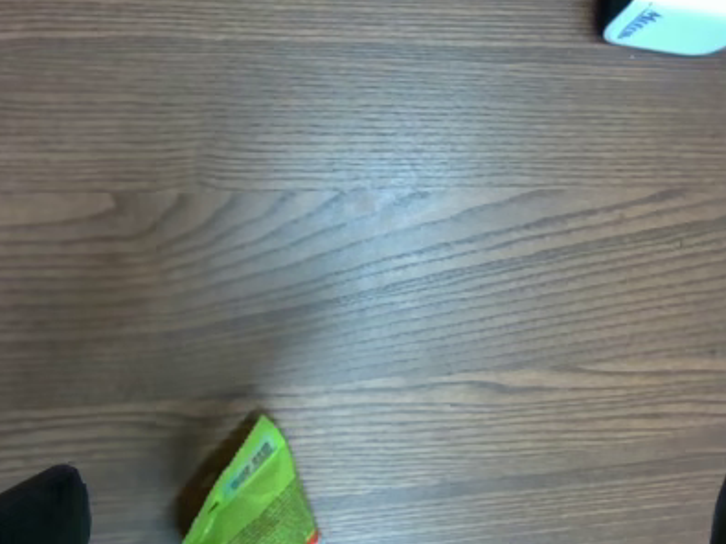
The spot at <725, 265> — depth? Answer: 417 millimeters from the camera.
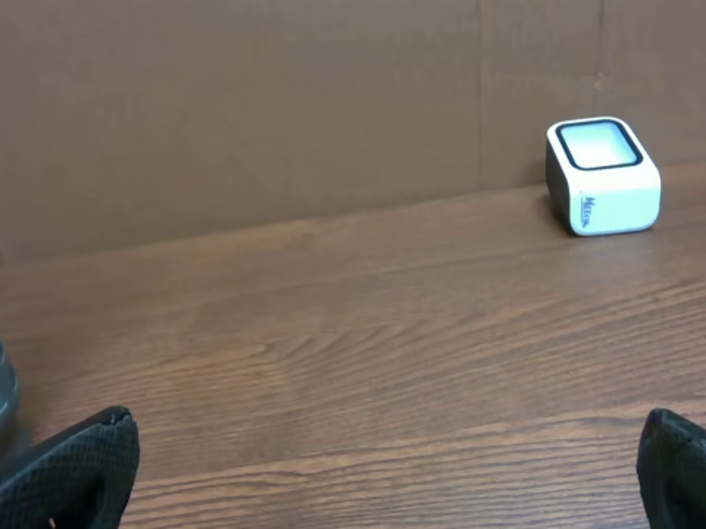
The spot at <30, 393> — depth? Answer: 396 millimeters from the camera.
